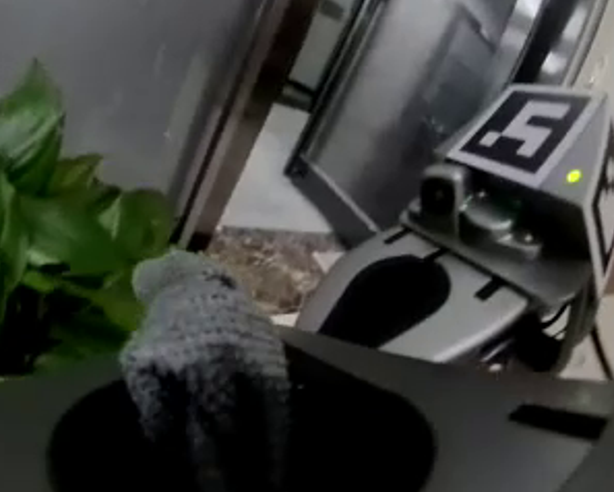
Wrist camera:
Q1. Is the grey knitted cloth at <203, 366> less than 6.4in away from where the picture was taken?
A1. Yes

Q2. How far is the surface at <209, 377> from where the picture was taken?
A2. About 0.069m

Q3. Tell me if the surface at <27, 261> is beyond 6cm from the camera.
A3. Yes

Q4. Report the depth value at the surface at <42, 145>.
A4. About 0.161m

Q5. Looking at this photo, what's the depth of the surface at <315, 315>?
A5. About 0.147m

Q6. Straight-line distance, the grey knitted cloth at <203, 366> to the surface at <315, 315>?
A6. About 0.084m

